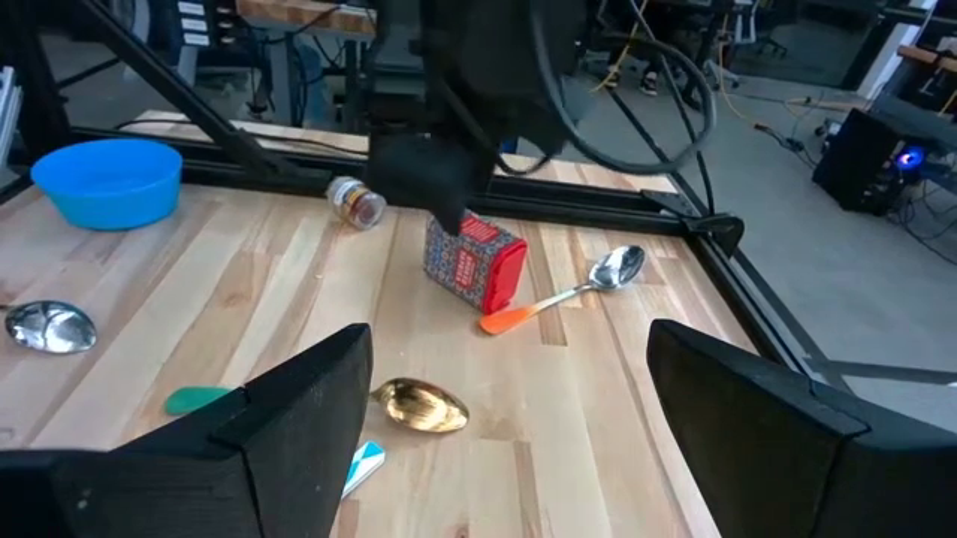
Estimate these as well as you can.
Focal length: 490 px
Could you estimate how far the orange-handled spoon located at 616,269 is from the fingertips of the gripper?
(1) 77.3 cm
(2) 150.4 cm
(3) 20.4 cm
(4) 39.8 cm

(4)

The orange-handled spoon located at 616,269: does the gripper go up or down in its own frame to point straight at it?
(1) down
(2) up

(1)

